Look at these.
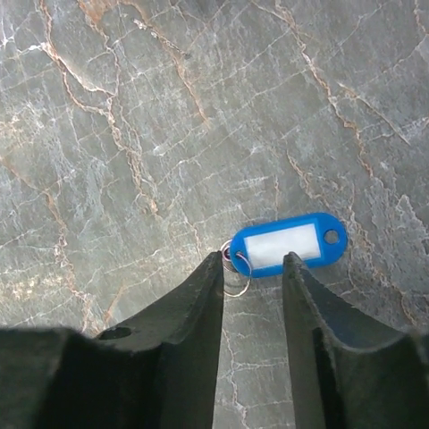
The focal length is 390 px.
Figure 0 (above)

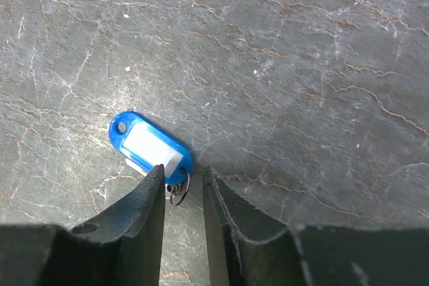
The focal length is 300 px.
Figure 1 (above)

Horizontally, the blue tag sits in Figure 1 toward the left.
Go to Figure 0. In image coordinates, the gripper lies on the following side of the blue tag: left.
